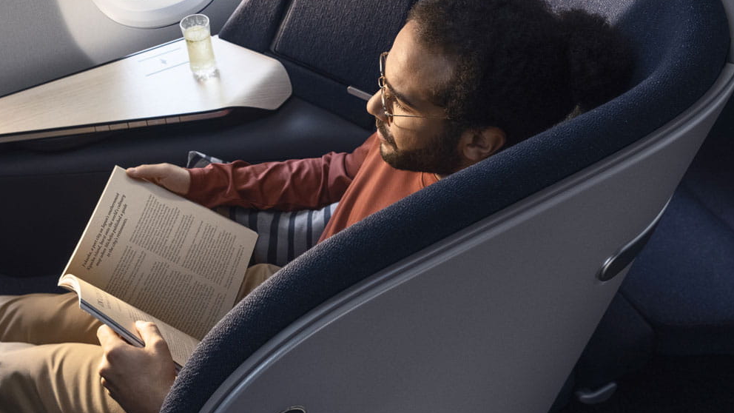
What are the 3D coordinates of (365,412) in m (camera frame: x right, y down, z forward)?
(0.00, 0.22, 0.83)

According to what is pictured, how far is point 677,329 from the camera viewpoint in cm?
150

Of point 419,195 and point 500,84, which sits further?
point 500,84

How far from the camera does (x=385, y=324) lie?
0.73 m

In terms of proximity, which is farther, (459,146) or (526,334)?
(459,146)

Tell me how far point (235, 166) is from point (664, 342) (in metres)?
0.93

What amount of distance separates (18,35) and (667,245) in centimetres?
161

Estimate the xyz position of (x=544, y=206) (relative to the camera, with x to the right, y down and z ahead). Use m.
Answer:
(0.17, 0.00, 0.75)

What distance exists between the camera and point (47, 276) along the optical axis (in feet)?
6.77

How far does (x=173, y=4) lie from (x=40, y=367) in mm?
1164

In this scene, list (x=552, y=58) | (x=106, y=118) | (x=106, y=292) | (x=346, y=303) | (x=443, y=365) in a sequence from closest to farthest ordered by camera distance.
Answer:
(x=346, y=303), (x=443, y=365), (x=552, y=58), (x=106, y=292), (x=106, y=118)

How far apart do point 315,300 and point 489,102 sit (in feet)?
1.81

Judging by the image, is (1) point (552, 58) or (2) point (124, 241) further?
(2) point (124, 241)

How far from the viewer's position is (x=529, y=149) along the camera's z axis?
75 cm

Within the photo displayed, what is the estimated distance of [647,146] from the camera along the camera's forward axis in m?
0.80

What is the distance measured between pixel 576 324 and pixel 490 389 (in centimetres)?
15

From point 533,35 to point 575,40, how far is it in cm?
6

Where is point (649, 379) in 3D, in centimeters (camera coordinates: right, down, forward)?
(69, 42, 191)

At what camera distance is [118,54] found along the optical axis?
2056 millimetres

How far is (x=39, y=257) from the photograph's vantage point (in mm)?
1824

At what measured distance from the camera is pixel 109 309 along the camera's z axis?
115cm

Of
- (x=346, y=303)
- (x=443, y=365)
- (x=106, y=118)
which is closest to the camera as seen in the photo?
(x=346, y=303)

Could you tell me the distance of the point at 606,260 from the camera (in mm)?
938
